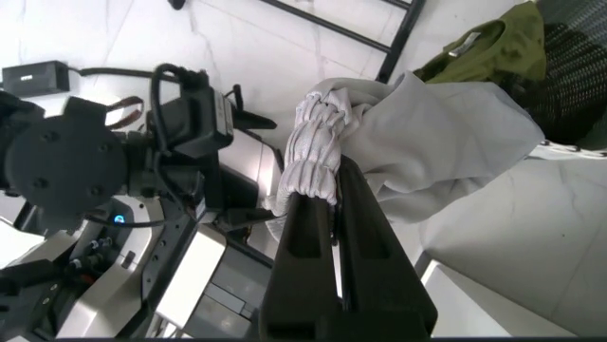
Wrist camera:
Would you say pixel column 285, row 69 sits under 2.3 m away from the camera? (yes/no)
yes
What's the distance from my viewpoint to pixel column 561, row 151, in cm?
Roughly 48.0 cm.
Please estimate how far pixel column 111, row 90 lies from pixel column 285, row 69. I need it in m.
Approximately 0.591 m.
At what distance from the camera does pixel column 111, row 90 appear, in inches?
Around 40.2 in.
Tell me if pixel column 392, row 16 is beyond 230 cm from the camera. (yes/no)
no
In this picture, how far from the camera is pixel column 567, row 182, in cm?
Somewhere near 87.5 cm.
